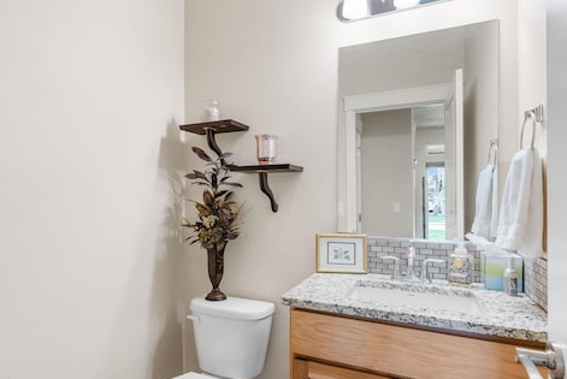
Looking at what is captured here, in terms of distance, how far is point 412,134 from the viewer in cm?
182

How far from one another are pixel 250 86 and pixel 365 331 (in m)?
1.38

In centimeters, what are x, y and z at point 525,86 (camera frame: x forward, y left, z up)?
(153, -92, 40)

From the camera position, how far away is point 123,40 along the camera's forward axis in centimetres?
171

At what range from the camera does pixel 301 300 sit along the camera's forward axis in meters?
1.38

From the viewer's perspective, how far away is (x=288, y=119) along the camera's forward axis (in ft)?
6.40

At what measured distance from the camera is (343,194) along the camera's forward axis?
6.10ft

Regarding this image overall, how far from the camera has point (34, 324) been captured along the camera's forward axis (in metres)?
1.24

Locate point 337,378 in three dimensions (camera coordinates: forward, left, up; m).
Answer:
(1.32, -0.19, -0.69)

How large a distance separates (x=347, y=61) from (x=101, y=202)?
4.48 feet

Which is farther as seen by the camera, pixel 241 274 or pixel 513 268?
pixel 241 274

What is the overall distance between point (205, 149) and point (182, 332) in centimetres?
111

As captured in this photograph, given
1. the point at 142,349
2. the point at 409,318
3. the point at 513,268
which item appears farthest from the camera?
the point at 142,349

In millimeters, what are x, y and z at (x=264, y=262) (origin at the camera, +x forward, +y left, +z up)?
(1971, 112, -403)

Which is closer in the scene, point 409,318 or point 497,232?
point 409,318

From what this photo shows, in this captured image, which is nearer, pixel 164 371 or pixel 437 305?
pixel 437 305

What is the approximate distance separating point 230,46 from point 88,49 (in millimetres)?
809

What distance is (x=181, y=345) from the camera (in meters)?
2.10

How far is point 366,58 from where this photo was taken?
185 cm

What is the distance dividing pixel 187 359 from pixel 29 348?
1052mm

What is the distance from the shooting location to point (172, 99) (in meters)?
2.06

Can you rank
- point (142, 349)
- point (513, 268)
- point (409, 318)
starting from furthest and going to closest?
point (142, 349), point (513, 268), point (409, 318)

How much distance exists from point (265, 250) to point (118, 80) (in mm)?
1142
